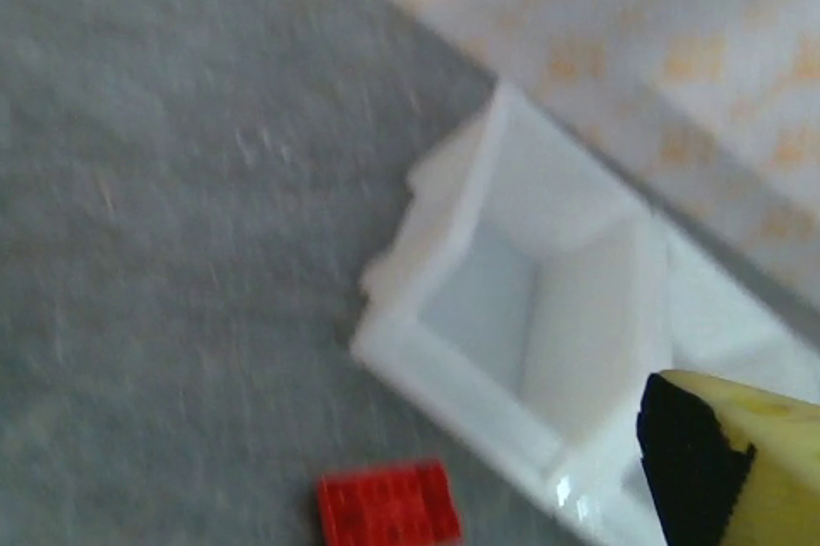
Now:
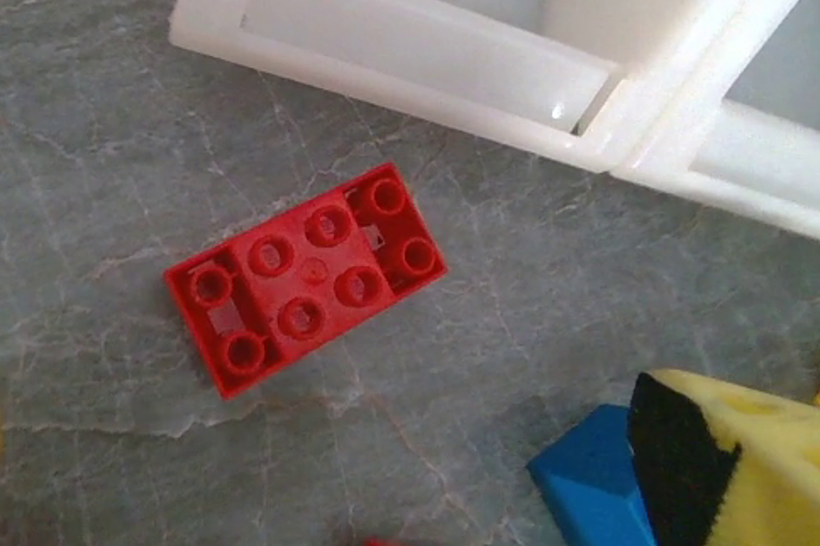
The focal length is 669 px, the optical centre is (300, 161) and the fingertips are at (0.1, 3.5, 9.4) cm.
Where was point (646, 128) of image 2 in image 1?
[579, 487]
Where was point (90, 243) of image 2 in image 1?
[267, 453]
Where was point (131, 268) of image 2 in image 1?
[285, 477]
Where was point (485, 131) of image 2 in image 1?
[490, 459]
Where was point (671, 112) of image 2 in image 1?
[594, 482]
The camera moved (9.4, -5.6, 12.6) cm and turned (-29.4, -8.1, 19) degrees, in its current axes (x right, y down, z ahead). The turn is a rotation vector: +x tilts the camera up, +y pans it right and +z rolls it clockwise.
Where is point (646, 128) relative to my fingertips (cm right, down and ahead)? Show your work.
Same point in image 1: (579, 487)
Lens distortion: small
Corrected for the turn = (579, 487) rotated by (29.4, 8.1, -19) degrees = (709, 14)
Shift in y = 14 - 128 = -114 px
Pixels from centre = 14 - 161 = -147 px
Depth = (focal length * move down - pixels from centre * move ahead) / shift = (669 * (-5.6) - (-147) * 12.6) / (-114) = (-3746.4 - (-1852.2)) / (-114) = -1894.2 / (-114) = 16.6 cm
Right of the camera = (x - centre x) * depth / focal length = (646 - 300) * 16.6 / 669 = 8.6 cm
Down from the camera = (y - centre y) * depth / focal length = (128 - 161) * 16.6 / 669 = -0.8 cm
From the fingertips = (right, down, depth) - fingertips = (8.6, -0.8, 16.6) - (0.1, 3.5, 9.4) = (8.5, -4.3, 7.2) cm
Between the fingers? no
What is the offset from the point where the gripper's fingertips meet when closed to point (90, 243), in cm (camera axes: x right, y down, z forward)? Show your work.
Same point in image 1: (267, 453)
Lens distortion: small
Corrected for the turn = (267, 453) rotated by (29.4, 8.1, -19) degrees = (396, 79)
Shift in x = 396 - 90 = 306 px
Pixels from centre = 396 - 300 = 96 px
Depth = (focal length * move right - pixels from centre * move ahead) / shift = (669 * 9.4 - 96 * 12.6) / 306 = (6288.6 - 1209.6) / 306 = 5079 / 306 = 16.6 cm
Right of the camera = (x - centre x) * depth / focal length = (90 - 300) * 16.6 / 669 = -5.2 cm
Down from the camera = (y - centre y) * depth / focal length = (243 - 161) * 16.6 / 669 = 2.0 cm
From the fingertips = (right, down, depth) - fingertips = (-5.2, 2.0, 16.6) - (0.1, 3.5, 9.4) = (-5.3, -1.5, 7.2) cm
Between the fingers? no
